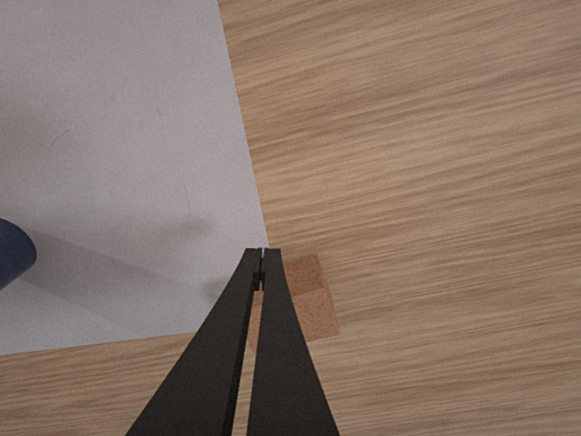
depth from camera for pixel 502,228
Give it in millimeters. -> 185 millimeters
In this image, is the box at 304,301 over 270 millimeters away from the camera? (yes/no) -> No
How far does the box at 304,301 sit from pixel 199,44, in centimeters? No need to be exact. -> 16 centimeters
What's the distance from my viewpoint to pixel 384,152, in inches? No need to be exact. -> 6 inches
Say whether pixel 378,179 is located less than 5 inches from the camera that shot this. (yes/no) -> No
